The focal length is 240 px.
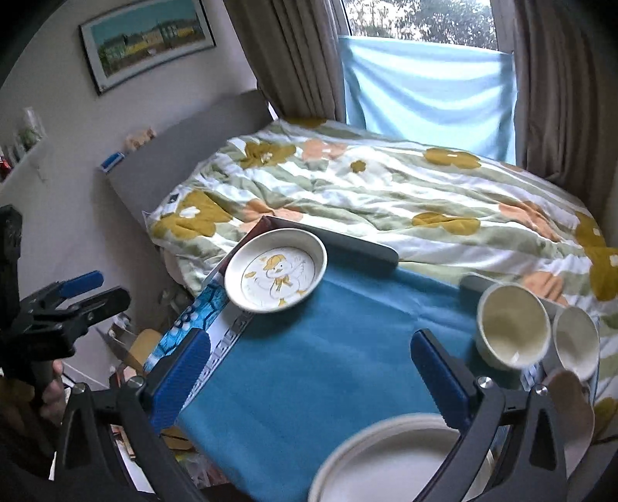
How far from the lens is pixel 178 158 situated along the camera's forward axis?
95.2 centimetres

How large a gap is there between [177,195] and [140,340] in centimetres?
64.2

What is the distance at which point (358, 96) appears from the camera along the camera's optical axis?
1187 millimetres

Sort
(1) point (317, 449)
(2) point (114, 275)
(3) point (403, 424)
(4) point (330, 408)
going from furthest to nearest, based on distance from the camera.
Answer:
(2) point (114, 275)
(4) point (330, 408)
(1) point (317, 449)
(3) point (403, 424)

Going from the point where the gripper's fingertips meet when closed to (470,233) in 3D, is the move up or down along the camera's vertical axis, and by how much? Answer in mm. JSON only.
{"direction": "up", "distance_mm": 118}

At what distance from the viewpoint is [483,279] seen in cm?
27.2

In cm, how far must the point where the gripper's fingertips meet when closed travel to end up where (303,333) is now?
20.5

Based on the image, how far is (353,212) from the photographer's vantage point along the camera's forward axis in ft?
2.535

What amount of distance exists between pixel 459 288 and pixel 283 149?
3.503ft

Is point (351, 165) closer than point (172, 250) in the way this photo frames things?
No

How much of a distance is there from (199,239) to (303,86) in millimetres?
1132

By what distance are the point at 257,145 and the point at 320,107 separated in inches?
19.78

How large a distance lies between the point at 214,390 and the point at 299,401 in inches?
5.05

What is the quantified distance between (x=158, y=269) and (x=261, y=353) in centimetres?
106.6

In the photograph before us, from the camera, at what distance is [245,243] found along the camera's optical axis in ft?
1.424

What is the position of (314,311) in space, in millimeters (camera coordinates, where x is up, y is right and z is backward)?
(-70, 8, -346)

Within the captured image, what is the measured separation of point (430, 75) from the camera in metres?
0.852

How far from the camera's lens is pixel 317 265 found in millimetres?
382

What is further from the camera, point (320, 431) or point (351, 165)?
point (351, 165)

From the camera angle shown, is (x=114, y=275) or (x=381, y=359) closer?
(x=381, y=359)

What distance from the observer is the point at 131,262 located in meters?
0.944

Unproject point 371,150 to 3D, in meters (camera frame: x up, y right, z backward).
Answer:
(0.497, 0.273, -0.939)

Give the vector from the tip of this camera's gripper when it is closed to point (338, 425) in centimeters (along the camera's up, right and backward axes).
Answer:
(-15.3, 3.2, -10.0)

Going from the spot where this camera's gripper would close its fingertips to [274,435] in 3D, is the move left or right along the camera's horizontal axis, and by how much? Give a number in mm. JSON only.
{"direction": "left", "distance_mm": 45}

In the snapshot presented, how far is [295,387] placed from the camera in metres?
0.273

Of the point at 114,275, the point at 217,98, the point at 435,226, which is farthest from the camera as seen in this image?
the point at 217,98

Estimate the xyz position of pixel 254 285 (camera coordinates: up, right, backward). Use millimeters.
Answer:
(-38, -94, -395)
